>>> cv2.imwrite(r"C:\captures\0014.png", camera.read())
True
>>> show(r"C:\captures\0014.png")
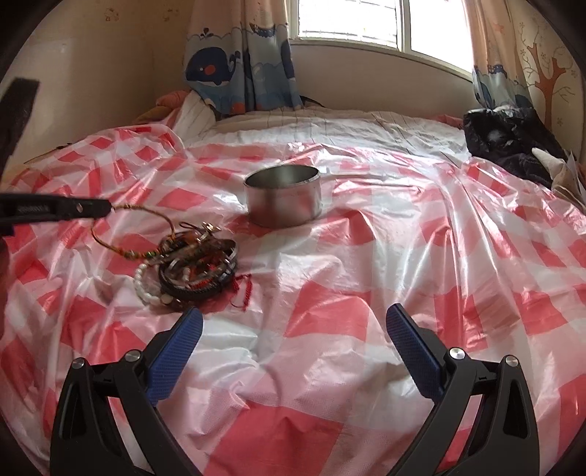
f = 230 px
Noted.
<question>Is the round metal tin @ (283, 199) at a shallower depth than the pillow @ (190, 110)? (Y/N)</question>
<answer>Y.</answer>
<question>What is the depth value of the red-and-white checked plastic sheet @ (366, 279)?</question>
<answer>Approximately 18 centimeters.</answer>
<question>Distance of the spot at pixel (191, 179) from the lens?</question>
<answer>Approximately 32 centimeters.</answer>
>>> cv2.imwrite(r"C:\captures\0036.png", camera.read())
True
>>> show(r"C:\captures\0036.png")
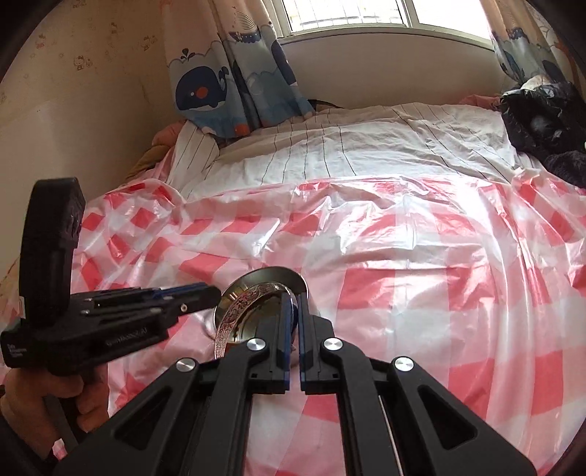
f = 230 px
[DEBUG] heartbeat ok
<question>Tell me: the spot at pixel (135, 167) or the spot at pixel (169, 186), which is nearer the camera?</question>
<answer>The spot at pixel (169, 186).</answer>
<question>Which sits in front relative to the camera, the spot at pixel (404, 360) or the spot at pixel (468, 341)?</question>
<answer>The spot at pixel (404, 360).</answer>
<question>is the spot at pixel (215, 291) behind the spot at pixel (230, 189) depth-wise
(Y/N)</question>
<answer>N.</answer>
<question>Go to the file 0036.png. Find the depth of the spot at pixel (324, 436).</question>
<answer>Approximately 12 centimeters.</answer>
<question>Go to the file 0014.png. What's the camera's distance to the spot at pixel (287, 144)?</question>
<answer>Approximately 47 centimeters.</answer>
